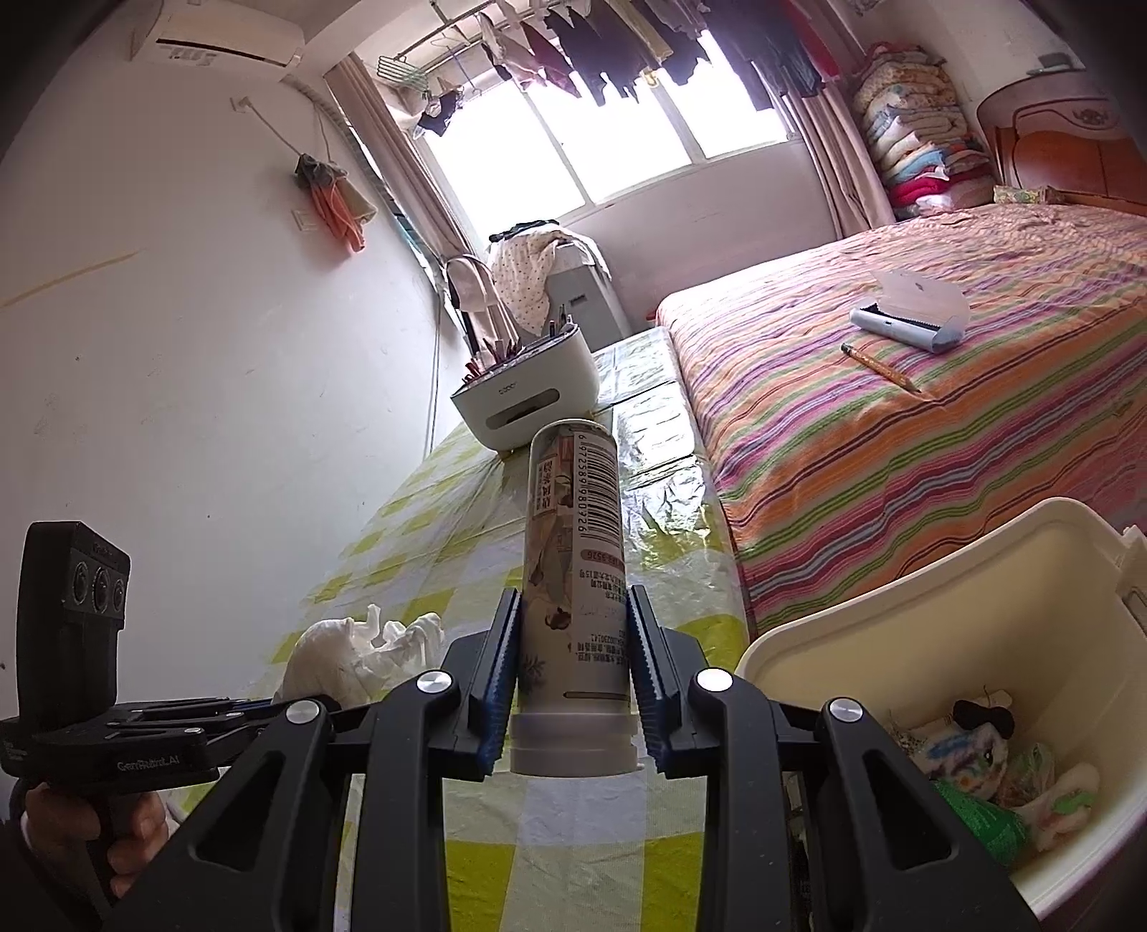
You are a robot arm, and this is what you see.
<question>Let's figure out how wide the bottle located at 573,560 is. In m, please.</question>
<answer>0.027m</answer>
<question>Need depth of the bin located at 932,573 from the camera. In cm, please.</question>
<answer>Somewhere near 14.8cm.</answer>
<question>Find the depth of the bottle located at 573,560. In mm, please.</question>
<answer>Approximately 112mm.</answer>
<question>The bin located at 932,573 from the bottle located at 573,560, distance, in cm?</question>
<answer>About 16.8cm, straight-line.</answer>
